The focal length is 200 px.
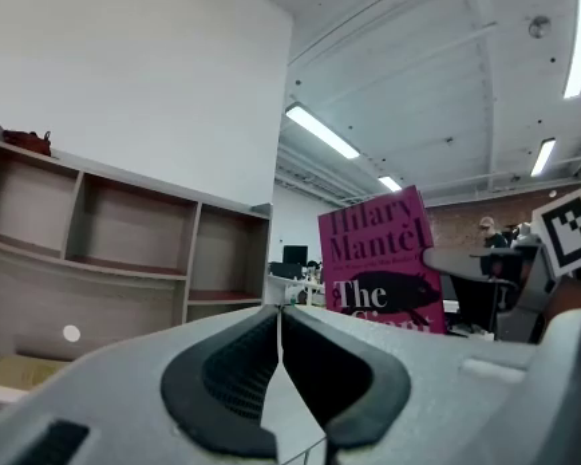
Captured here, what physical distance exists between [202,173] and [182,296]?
1.354 ft

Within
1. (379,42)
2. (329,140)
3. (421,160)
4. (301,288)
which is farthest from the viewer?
(301,288)

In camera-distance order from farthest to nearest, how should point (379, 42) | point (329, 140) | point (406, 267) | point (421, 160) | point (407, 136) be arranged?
1. point (421, 160)
2. point (407, 136)
3. point (329, 140)
4. point (379, 42)
5. point (406, 267)

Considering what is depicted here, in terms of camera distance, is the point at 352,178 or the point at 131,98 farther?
the point at 352,178

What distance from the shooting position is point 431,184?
3783 millimetres

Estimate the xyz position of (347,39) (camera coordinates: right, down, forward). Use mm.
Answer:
(509, -1588, 1221)

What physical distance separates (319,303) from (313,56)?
3.177 m

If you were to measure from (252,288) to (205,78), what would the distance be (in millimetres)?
848

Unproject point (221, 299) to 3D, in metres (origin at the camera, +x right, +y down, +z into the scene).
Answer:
(-0.208, 0.209, 0.592)

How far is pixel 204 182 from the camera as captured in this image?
0.654 meters

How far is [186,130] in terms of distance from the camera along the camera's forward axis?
59.9 cm

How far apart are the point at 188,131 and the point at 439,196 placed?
17.423 feet

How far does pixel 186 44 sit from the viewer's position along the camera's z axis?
1.833ft

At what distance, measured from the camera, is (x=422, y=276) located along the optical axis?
22.1 centimetres

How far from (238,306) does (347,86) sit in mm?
2212

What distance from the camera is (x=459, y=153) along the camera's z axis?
2.608 m

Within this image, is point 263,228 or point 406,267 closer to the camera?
point 406,267

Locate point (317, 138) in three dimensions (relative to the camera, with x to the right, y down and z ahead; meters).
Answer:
(0.416, -1.365, 2.749)

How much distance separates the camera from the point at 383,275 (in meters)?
0.256

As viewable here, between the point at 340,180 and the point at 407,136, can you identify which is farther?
the point at 340,180

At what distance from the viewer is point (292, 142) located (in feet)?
9.487

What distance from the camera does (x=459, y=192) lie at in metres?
3.857

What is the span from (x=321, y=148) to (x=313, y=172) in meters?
0.701
